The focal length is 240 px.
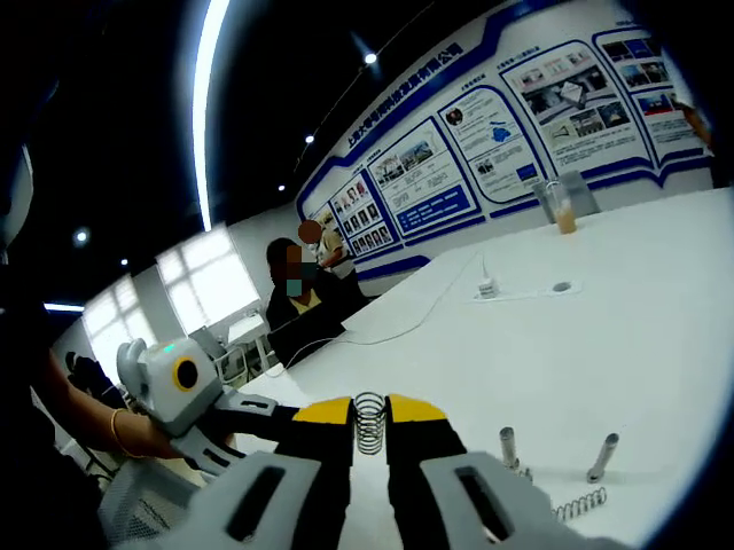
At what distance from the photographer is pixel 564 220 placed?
1.861ft

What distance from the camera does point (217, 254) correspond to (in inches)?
158.63

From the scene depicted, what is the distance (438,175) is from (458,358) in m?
2.332

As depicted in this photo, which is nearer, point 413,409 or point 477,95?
point 413,409

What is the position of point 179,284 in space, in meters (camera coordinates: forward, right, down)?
(3.551, -3.664, 0.027)

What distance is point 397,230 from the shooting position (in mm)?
3086

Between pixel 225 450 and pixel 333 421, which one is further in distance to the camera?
pixel 225 450

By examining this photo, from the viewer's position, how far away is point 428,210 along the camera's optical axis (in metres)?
2.576

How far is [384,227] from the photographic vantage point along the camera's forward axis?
323.1 centimetres

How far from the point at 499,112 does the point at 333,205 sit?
2.938 m

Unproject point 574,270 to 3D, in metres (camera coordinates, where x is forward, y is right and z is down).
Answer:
(0.383, 0.436, -0.027)

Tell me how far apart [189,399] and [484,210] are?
2440mm

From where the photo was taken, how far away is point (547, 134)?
1248mm

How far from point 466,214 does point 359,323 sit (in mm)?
1989

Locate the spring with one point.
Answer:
(369,422)

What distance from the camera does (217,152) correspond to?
2438 mm

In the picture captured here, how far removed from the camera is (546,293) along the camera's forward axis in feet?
1.236

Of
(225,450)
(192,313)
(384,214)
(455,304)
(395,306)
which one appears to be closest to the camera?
(225,450)
